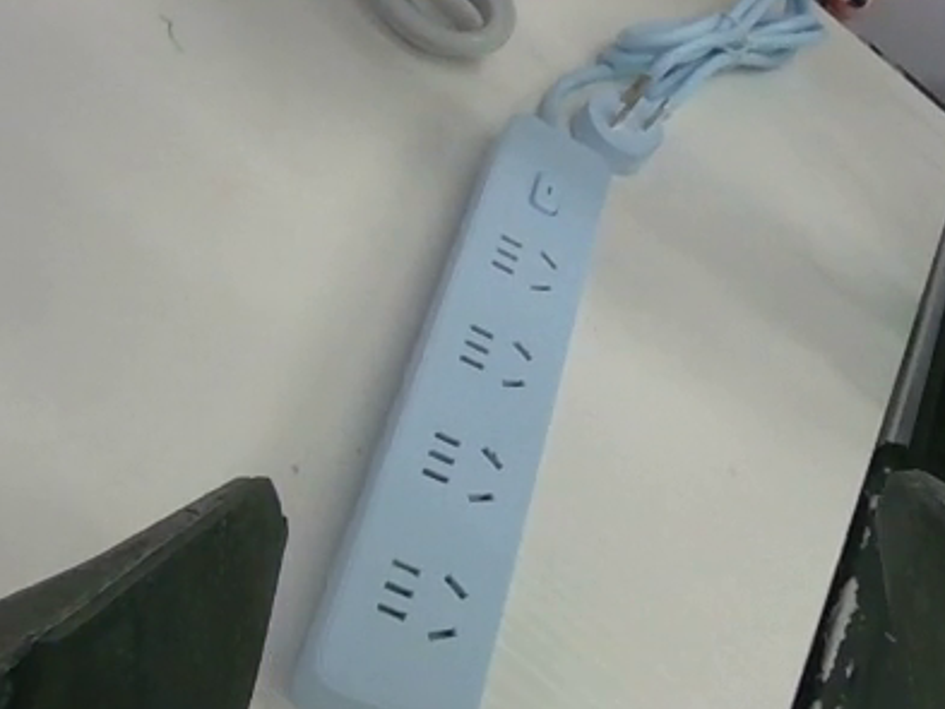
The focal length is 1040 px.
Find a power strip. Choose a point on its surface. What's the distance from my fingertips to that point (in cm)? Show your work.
Where the fingertips would meet: pixel (580, 496), depth ≈ 14.9 cm
Power strip: pixel (395, 657), depth ≈ 25.3 cm
Forward = object depth − fingertip depth = 25.3 − 14.9 = 10.4 cm
Right of the fingertips ≈ -4.6 cm
Down from the fingertips ≈ 5.2 cm
Distance = √(forward² + right² + down²) = √(10.4² + (-4.6)² + 5.2²) = 12.5 cm
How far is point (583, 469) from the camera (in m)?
0.349
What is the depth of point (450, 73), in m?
0.425
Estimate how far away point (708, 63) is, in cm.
49.7
